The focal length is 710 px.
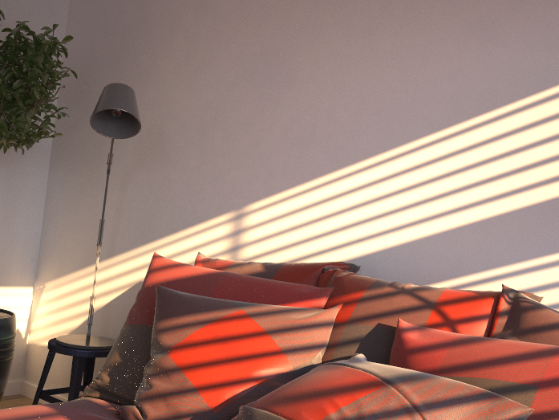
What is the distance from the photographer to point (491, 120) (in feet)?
8.01

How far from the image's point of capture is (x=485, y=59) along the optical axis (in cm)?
248

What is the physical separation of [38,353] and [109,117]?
1766mm

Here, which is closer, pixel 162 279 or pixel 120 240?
pixel 162 279

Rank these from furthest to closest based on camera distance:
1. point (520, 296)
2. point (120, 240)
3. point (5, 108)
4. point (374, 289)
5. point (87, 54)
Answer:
point (87, 54), point (120, 240), point (5, 108), point (374, 289), point (520, 296)

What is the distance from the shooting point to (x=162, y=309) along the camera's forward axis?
2.27 metres

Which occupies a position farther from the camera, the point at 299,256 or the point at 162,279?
the point at 299,256

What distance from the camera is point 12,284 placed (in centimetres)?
398

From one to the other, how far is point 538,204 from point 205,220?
5.00 feet

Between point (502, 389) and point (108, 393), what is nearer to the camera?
point (502, 389)

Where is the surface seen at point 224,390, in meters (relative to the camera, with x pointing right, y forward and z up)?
(-0.15, 1.98, -0.50)

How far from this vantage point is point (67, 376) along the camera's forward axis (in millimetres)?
3814

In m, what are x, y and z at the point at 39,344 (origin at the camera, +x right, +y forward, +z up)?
(-1.35, 4.00, -0.75)

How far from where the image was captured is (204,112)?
333 cm

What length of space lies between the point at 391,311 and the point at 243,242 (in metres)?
1.04

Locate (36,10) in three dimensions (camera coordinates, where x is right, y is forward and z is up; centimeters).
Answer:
(-134, 396, 110)

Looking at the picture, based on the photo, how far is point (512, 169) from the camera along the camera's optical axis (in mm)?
2378

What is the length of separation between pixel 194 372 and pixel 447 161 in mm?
1172

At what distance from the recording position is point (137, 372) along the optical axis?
230cm

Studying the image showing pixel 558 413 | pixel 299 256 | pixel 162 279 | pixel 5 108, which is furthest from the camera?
pixel 5 108

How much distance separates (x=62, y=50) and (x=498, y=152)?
2.09 metres

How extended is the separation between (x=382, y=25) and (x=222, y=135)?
90 cm

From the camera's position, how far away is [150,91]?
3593 mm
